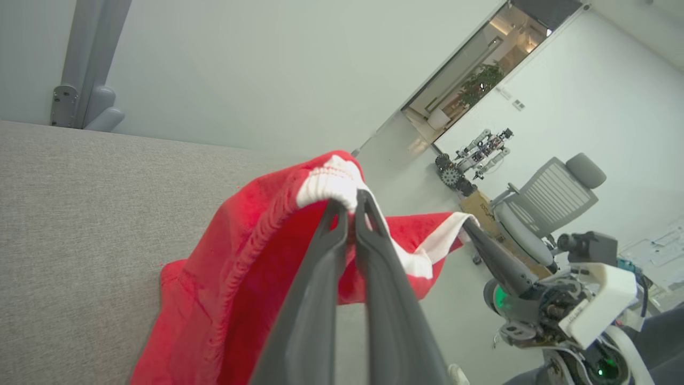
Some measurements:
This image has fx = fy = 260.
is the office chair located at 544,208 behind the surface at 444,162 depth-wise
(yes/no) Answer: No.
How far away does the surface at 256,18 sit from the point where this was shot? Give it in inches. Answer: Roughly 20.9in.
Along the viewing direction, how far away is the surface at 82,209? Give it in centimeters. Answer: Roughly 22.6cm.
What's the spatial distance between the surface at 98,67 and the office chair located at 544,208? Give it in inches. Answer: Roughly 91.0in.
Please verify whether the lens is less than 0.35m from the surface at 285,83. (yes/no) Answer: No.
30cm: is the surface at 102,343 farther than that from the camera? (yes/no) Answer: No.
